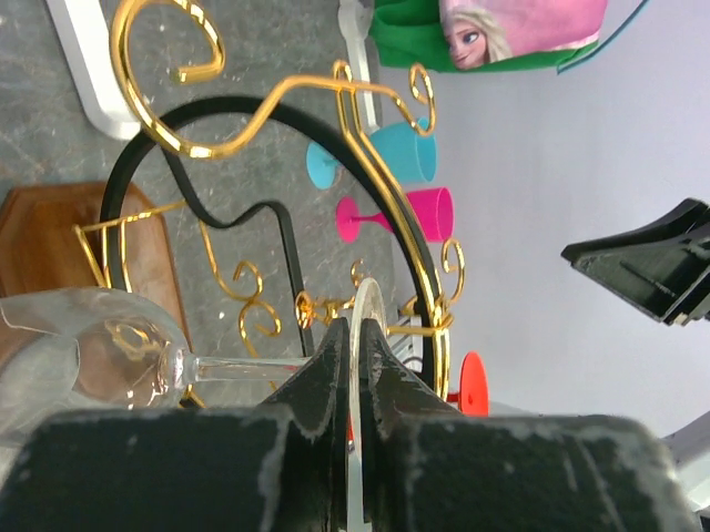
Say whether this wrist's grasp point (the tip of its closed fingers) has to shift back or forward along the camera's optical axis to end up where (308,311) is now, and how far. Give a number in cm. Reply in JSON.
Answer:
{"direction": "forward", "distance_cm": 10.9}

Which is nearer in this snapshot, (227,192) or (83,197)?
(83,197)

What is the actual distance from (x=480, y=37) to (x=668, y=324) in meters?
0.432

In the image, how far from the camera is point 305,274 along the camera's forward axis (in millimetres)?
607

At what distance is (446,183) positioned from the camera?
83.4 centimetres

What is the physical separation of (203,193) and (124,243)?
4.95 inches

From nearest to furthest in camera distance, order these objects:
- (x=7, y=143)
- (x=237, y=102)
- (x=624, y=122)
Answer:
(x=237, y=102)
(x=7, y=143)
(x=624, y=122)

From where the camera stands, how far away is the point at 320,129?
22.6 cm

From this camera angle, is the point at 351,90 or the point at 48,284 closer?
the point at 351,90

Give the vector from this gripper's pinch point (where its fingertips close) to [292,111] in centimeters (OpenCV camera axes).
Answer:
(-3.5, -10.2, 8.3)

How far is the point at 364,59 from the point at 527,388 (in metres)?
0.675

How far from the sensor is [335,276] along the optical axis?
67.9cm

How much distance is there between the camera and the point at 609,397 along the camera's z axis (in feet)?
2.531

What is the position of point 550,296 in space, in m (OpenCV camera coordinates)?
(0.343, 0.057, 0.784)

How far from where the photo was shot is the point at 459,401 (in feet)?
1.063

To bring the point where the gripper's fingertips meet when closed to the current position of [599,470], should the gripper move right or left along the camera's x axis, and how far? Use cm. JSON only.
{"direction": "right", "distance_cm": 1.9}

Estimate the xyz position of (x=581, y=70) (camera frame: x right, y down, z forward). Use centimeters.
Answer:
(35.3, -31.3, 68.8)

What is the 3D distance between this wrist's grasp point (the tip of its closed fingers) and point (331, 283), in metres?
0.522

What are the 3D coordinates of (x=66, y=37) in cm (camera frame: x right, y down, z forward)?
(-22.2, -17.1, 32.1)

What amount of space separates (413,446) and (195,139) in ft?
1.530

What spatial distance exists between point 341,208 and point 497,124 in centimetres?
32.6

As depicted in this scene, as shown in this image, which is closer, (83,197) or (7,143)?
(7,143)

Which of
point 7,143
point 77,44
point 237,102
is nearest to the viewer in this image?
point 237,102

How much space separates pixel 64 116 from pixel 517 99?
2.195ft

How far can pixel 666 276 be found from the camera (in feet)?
1.106

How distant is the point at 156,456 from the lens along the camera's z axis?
0.103 feet

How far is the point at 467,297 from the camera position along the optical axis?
0.864 m
